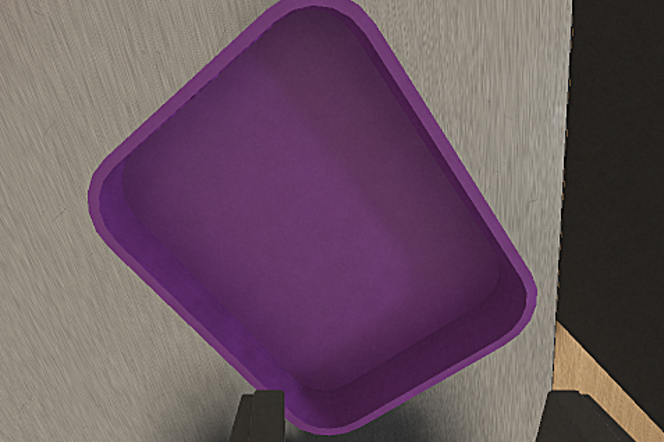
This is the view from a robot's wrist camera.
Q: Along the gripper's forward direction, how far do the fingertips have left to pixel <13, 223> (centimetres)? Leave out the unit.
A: 27.3
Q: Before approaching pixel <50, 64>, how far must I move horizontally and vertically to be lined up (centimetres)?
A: left by 19.4 and up by 7.7
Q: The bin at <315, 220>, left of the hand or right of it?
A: left
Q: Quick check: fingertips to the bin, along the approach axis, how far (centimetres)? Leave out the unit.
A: 27.5
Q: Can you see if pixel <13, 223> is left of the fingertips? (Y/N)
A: Y
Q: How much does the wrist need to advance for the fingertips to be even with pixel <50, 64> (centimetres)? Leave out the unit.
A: 26.9
